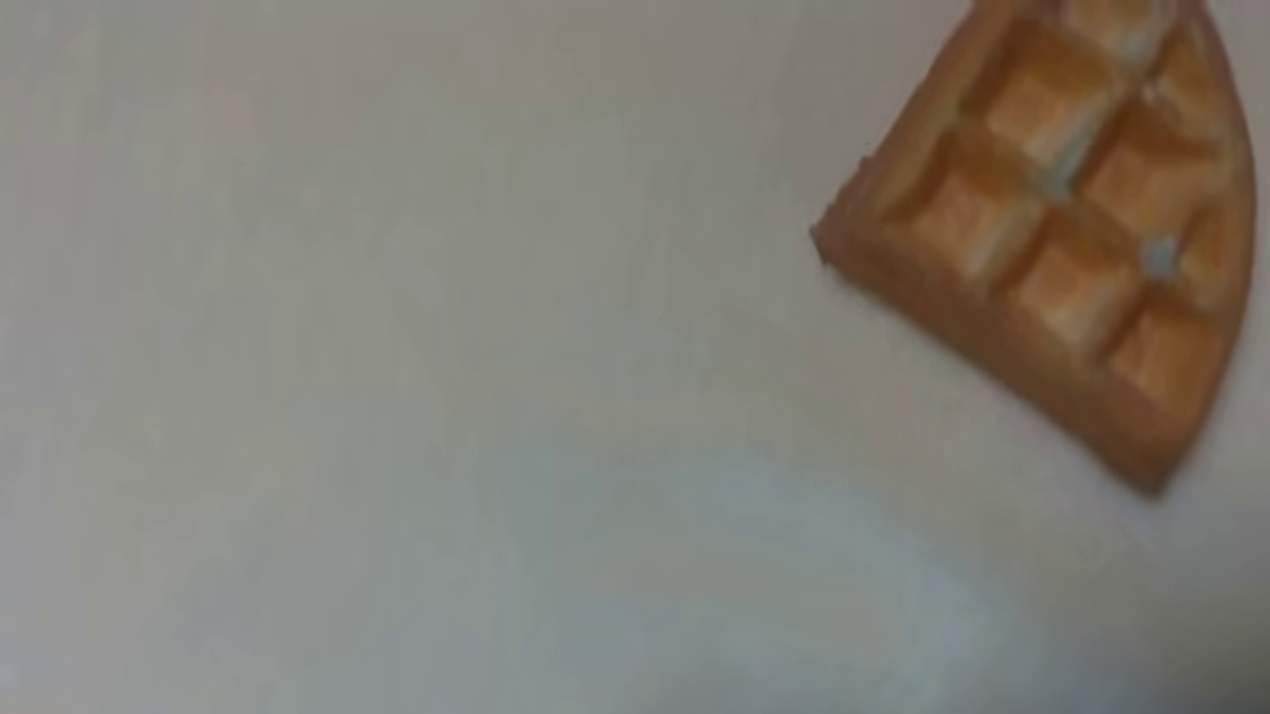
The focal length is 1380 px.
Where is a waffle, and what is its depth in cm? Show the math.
Pixel: (1051, 209)
Opposite edges: (930, 71), (1246, 299)
Apparent span = √((1246 - 930)² + (299 - 71)²) = 390 px
Physical span ≈ 7.3 cm
Distance = focal length × physical span / apparent span = 1380 × 7.3 / 390 = 25.8 cm
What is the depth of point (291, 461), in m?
0.29
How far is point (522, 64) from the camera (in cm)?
28.4
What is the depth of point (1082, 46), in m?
0.25
